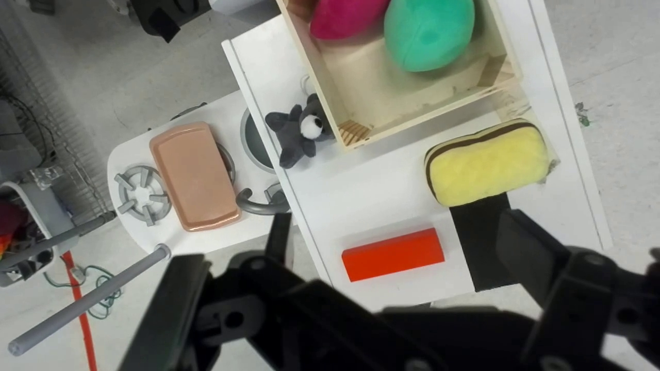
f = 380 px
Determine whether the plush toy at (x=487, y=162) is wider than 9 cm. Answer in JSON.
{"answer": false}
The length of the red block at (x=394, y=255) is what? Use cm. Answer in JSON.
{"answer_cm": 9.1}
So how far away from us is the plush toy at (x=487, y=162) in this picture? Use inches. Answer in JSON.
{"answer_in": 11.0}
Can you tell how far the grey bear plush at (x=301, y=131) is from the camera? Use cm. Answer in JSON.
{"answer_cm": 31.9}
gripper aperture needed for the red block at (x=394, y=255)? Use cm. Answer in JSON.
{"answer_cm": 3.2}
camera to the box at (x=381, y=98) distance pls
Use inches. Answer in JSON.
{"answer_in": 13.0}
